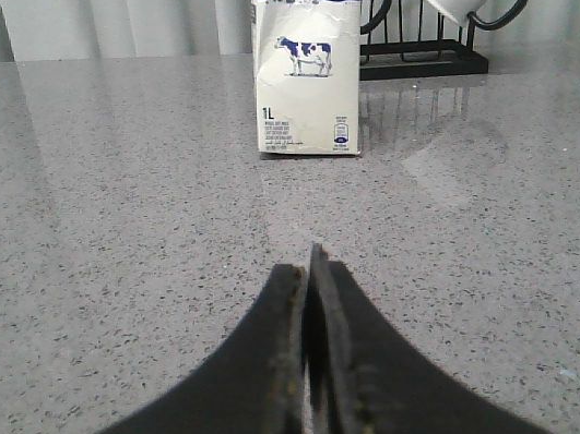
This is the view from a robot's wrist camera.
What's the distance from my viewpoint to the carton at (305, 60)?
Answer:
357mm
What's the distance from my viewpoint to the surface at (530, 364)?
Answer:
207mm
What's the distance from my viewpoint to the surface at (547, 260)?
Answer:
264mm
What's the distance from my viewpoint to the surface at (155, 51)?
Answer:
750mm
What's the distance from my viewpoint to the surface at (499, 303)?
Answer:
238mm
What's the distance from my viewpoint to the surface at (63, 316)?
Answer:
250mm
